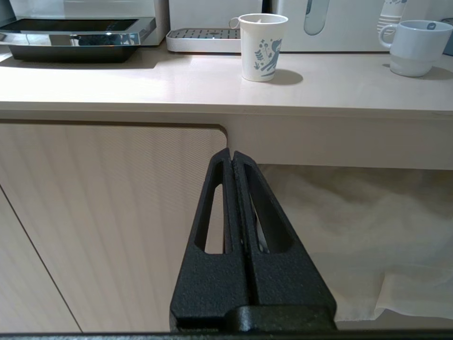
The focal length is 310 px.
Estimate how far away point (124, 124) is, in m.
0.465
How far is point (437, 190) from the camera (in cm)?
72.6
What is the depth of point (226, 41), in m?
0.609
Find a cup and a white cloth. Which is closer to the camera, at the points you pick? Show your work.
Cup: pixel (417, 46), depth ≈ 48.6 cm
White cloth: pixel (400, 228), depth ≈ 70.8 cm
Depths: 48.6 < 70.8
Answer: cup
